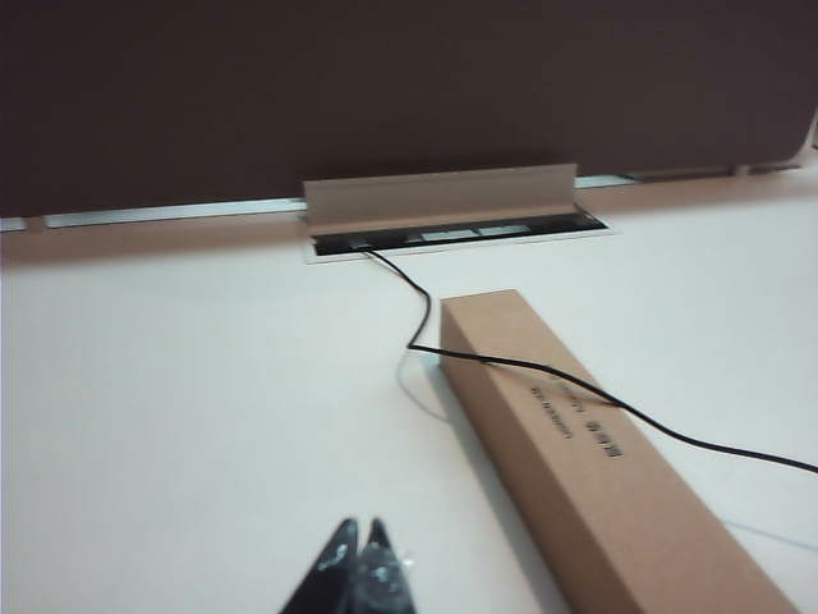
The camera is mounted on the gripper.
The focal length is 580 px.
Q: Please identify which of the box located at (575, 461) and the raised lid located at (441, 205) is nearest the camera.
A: the box
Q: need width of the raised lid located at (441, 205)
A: 6.6 centimeters
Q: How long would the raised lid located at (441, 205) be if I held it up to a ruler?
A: 37.1 centimeters
